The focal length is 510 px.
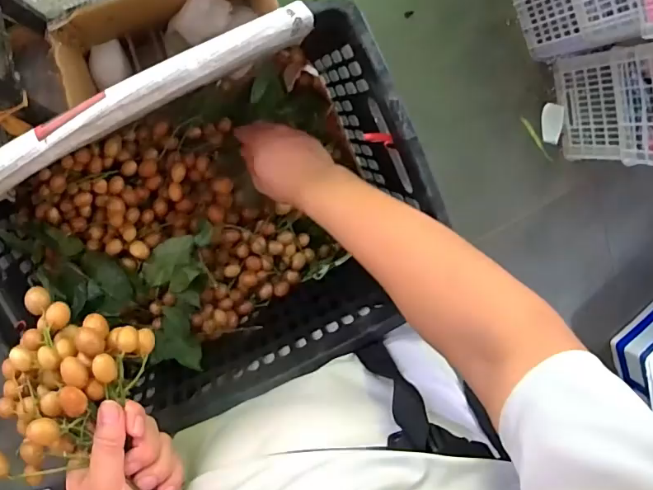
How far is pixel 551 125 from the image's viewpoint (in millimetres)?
1492

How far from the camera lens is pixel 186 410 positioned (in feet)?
1.731

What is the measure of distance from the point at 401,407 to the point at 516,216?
4.695 feet

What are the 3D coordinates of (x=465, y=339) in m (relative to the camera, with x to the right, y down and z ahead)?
(0.109, 0.075, 0.384)

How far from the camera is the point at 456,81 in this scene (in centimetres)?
149.0

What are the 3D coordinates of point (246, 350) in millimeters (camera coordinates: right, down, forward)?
(-93, 128, 595)

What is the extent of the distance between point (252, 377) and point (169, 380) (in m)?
0.130

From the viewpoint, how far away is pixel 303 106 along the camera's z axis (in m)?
0.688

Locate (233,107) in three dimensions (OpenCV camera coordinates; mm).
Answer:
(-123, -182, 649)

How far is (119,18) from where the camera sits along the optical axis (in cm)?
71.0

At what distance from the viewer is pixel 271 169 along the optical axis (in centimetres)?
55.1

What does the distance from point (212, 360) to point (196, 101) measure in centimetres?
33.6

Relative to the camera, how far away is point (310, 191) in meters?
0.534

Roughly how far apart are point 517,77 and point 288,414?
1421 mm

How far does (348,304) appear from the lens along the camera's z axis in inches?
23.92

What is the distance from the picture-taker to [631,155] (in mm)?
1244
